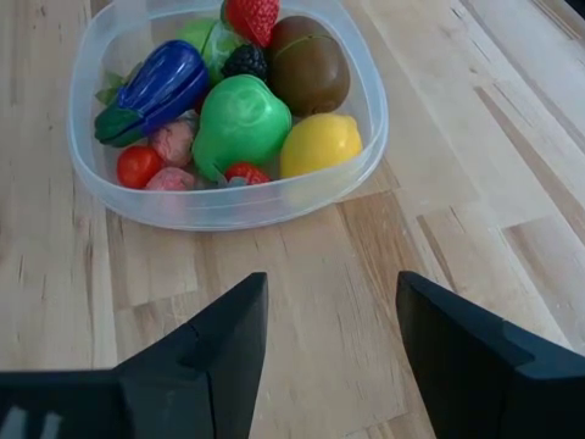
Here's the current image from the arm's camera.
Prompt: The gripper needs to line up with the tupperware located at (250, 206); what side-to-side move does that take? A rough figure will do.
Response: left 36 millimeters

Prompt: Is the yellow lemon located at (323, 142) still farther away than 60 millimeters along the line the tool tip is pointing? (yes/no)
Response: yes

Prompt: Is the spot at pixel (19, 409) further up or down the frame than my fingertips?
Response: down

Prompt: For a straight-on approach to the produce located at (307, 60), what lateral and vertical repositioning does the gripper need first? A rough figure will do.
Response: left 6 millimeters, up 63 millimeters

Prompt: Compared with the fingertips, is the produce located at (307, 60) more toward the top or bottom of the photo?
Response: top

